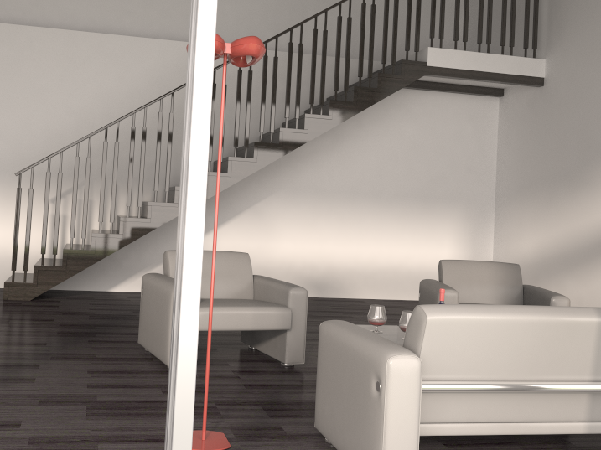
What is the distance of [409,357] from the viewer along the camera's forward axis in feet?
9.14

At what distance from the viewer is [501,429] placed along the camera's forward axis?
9.99 ft

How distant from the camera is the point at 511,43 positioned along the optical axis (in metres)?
8.78

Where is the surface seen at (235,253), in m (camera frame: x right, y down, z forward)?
(-0.49, 0.21, 5.53)

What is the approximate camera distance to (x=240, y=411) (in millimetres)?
3851

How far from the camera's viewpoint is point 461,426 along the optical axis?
3.00 metres

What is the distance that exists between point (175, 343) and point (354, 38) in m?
8.80

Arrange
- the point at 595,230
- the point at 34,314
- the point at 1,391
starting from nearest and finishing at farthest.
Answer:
1. the point at 1,391
2. the point at 34,314
3. the point at 595,230

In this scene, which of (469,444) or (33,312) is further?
(33,312)

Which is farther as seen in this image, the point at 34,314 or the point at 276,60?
the point at 276,60

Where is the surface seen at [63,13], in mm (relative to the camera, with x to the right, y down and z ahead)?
(-3052, -2716, 9255)

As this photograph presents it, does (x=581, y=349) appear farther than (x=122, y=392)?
No

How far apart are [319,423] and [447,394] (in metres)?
0.74

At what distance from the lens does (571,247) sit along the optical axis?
8343 millimetres

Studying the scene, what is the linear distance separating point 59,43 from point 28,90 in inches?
25.1

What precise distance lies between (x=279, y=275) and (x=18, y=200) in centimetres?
326

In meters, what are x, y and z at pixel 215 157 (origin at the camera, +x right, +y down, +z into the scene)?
(-1.02, -0.81, 8.85)

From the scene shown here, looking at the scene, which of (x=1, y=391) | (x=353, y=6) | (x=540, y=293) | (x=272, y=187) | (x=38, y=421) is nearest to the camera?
(x=38, y=421)

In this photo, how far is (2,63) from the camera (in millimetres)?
8145

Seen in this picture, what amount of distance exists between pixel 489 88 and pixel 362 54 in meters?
2.26

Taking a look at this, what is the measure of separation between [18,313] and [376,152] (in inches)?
190

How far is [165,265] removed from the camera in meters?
5.31

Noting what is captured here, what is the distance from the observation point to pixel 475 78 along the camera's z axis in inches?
341
